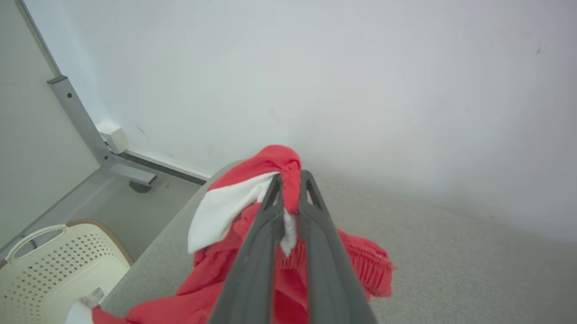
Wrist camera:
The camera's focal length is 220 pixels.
Pixel (407, 250) appears at a camera distance of 325 millimetres.
The photo places pixel (481, 251) at a depth of 347 millimetres.
From the lens, pixel (458, 91) is about 349 millimetres away.
The distance from pixel (481, 251) to pixel (407, 276) is 167 millimetres.
The camera is separated from pixel (407, 276) by 289 millimetres.
Along the depth axis, pixel (389, 83) lies beyond pixel (499, 307) by 101 millimetres.
Pixel (140, 36) sits 457 millimetres from the camera.
The distance from pixel (140, 36) to pixel (389, 83) is 520 millimetres.
